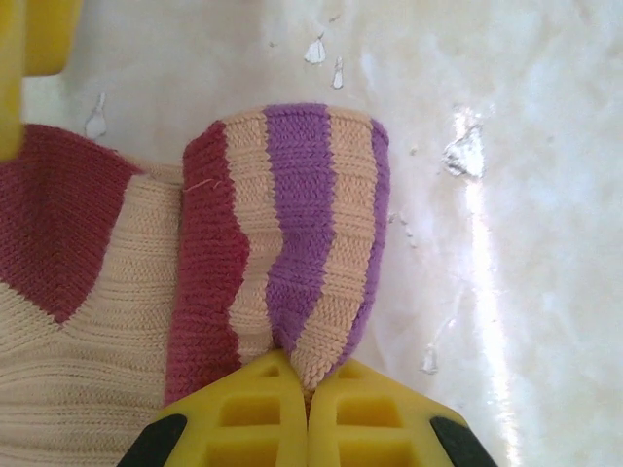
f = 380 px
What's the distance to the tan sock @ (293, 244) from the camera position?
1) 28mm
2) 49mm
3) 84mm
3
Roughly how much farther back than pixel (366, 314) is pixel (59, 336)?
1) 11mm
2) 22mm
2
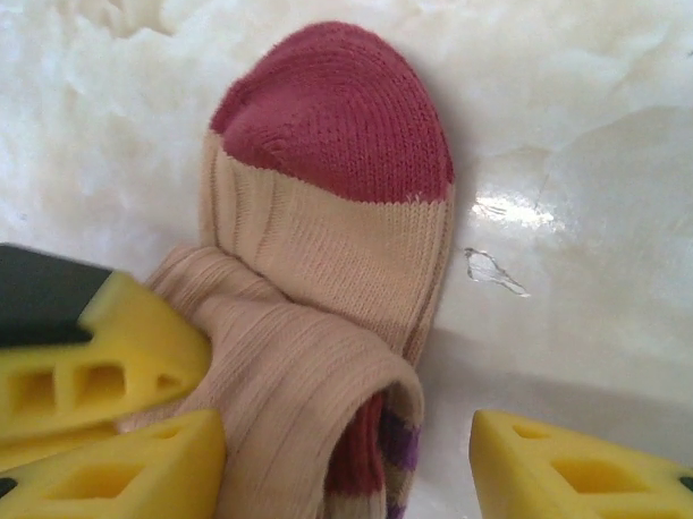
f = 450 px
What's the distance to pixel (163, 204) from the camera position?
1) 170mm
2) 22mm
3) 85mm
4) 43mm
1
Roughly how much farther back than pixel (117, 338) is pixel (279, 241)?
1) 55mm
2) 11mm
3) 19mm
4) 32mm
4
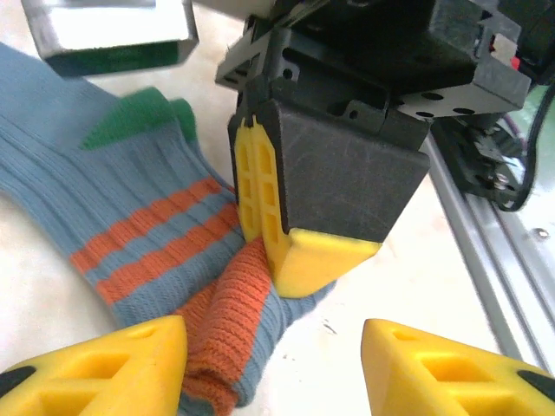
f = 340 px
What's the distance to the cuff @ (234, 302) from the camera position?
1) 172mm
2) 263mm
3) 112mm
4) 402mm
3
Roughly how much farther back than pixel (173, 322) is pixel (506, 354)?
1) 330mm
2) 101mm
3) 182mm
2
